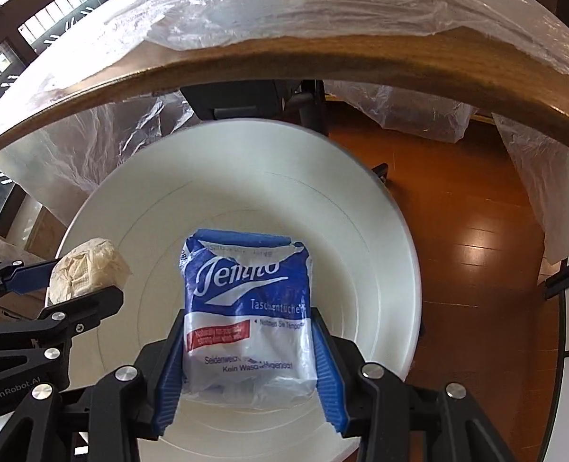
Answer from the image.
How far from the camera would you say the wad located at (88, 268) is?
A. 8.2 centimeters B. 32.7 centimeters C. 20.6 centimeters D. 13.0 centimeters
D.
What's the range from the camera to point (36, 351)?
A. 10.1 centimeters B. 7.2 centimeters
B.
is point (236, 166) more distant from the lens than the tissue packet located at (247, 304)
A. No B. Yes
B.
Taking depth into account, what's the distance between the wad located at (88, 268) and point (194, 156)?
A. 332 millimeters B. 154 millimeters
B.
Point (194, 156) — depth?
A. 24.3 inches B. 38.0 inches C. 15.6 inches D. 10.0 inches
D.
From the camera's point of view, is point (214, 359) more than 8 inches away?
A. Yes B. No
B.
